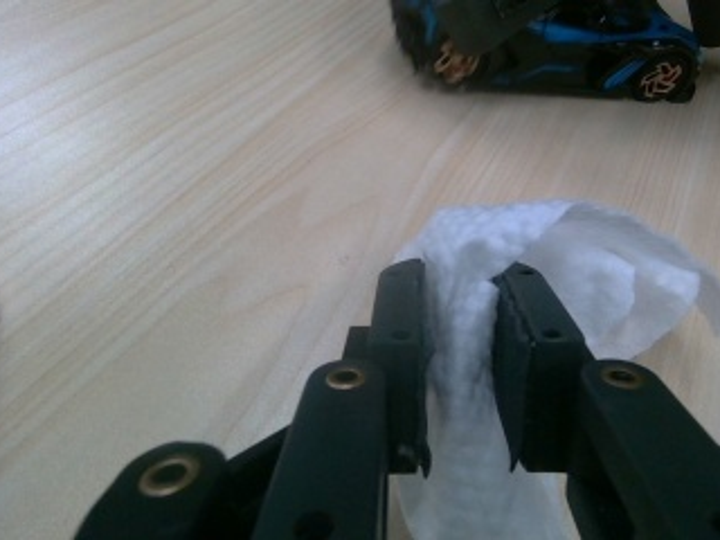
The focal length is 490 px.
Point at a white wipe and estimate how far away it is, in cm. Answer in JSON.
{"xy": [626, 277], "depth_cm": 10.7}
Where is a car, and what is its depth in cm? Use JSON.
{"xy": [606, 48], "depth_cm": 19.4}
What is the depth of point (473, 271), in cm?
9.8
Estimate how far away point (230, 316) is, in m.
0.134
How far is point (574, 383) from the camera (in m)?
0.072
